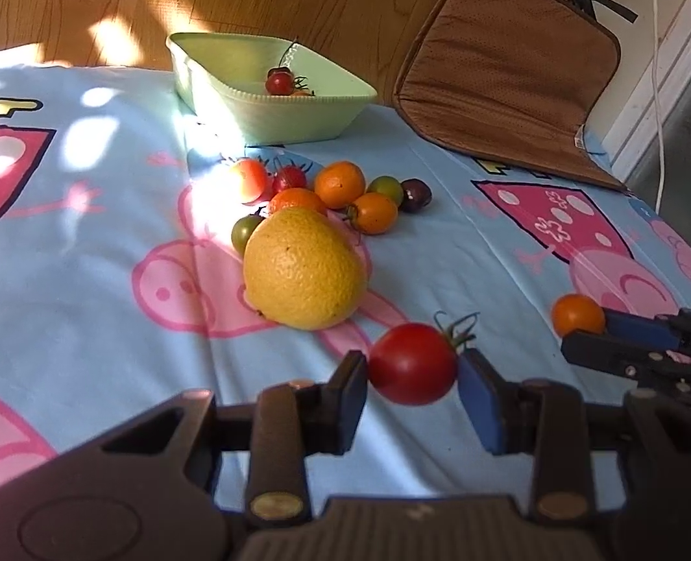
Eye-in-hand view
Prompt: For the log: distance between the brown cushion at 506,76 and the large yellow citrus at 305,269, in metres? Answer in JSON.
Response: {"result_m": 0.556}

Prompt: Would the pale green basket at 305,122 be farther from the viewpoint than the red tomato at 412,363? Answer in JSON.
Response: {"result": true}

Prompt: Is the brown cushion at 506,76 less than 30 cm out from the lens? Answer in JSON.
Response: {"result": false}

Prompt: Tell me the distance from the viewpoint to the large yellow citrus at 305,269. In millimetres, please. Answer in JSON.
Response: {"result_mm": 229}

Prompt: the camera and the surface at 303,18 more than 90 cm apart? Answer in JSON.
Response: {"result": false}

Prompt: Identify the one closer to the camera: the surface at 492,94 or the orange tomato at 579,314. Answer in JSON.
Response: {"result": "orange tomato at 579,314"}

